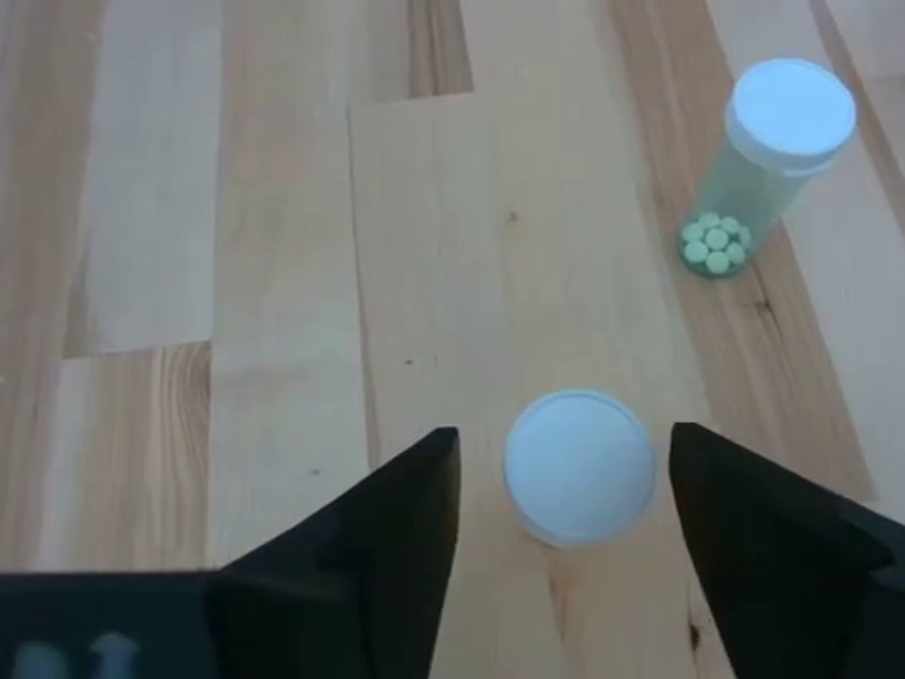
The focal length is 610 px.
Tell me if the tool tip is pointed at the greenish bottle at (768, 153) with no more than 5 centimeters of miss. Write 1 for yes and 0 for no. 0
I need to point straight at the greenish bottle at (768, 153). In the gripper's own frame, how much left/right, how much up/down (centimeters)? right: 4.6 / up: 5.0
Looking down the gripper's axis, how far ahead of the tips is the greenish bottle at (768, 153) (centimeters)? 4.0
